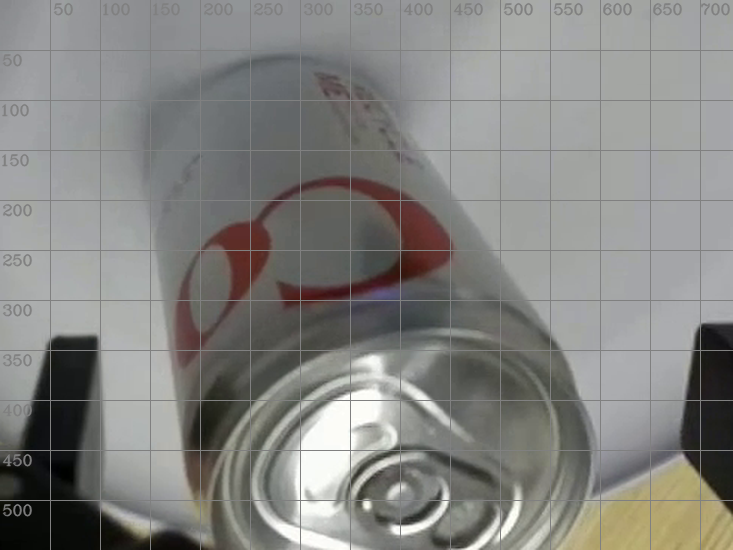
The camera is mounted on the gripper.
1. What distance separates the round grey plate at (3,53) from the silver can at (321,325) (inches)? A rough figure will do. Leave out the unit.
4
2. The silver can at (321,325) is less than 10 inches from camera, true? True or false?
true
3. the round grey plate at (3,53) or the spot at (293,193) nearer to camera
spot at (293,193)
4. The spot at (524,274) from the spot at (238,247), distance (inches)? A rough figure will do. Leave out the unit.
5
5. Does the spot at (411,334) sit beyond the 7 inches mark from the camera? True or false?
false
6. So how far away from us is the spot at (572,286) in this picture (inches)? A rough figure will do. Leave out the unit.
11
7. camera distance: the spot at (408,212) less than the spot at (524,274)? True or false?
true
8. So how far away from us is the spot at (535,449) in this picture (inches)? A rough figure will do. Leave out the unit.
6
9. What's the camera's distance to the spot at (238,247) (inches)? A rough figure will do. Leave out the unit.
6
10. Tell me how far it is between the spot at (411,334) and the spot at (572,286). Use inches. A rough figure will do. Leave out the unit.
6
